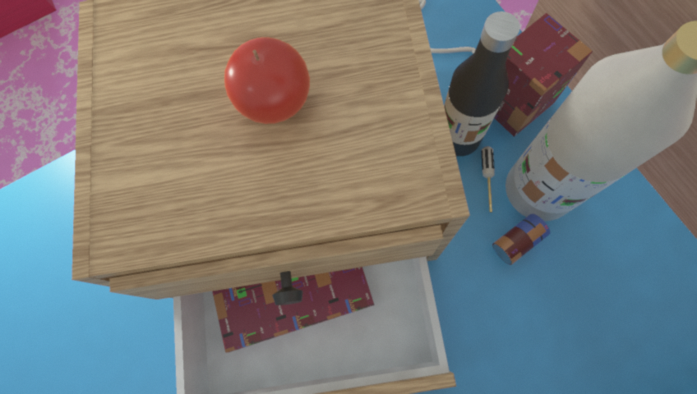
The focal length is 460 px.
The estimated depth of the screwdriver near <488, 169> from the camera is 23.3 inches.
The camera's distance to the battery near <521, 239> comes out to 21.4 inches.
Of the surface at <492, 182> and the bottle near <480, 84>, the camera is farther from the surface at <492, 182>.
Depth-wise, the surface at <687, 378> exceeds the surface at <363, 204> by 5.8 inches.
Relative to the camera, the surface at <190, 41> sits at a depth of 16.9 inches.
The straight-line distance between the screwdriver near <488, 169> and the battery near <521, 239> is 3.9 inches.
